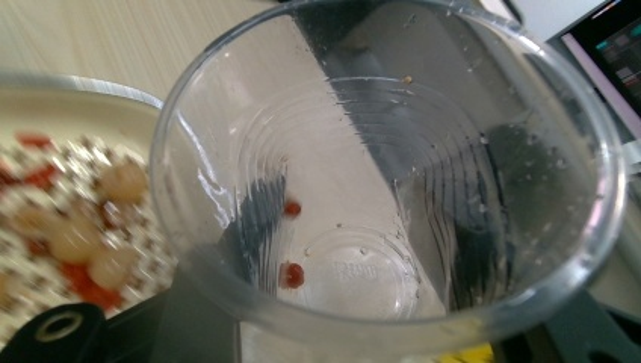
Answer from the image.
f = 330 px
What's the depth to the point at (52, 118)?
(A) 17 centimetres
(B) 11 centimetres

A

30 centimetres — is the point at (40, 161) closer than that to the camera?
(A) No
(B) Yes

B

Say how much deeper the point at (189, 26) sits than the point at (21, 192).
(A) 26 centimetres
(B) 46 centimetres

A

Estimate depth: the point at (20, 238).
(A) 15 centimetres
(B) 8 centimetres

A

